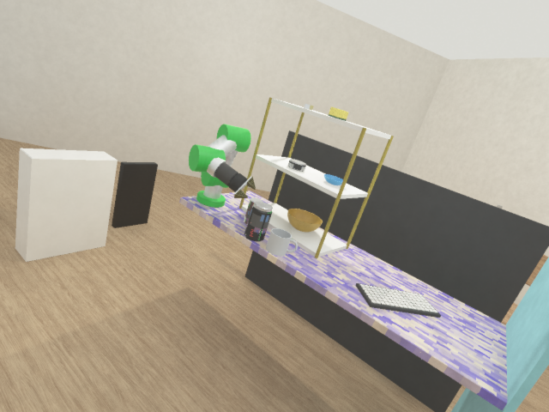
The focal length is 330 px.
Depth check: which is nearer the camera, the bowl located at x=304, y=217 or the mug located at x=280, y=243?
the mug
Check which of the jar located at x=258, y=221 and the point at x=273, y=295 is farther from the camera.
the point at x=273, y=295
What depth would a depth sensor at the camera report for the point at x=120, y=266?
2.13 metres
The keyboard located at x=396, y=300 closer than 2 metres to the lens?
yes
